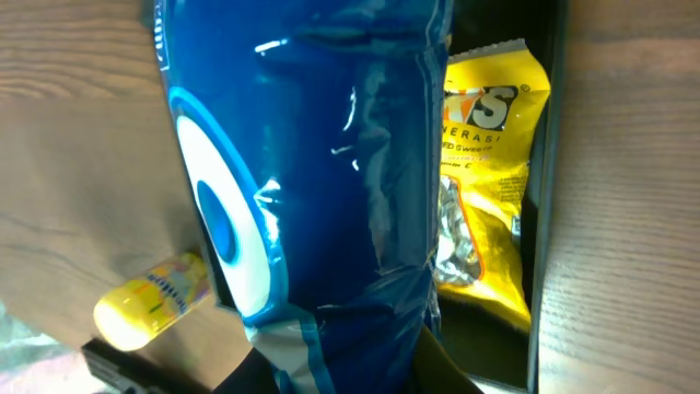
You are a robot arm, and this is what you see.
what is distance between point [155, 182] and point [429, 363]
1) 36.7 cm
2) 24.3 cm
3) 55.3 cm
1
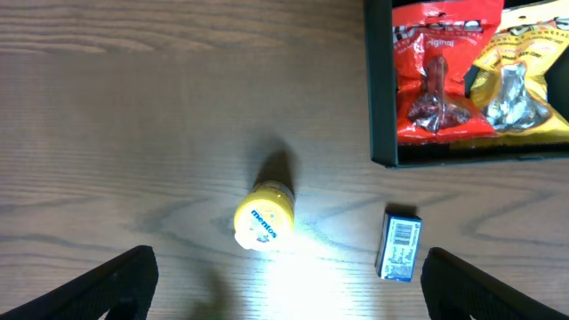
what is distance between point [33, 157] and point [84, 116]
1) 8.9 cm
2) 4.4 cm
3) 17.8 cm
1
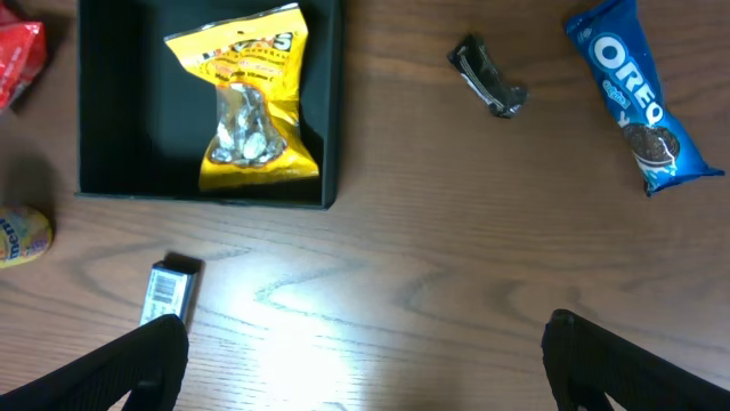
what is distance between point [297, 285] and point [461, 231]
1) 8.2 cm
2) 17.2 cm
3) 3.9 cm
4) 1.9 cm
2
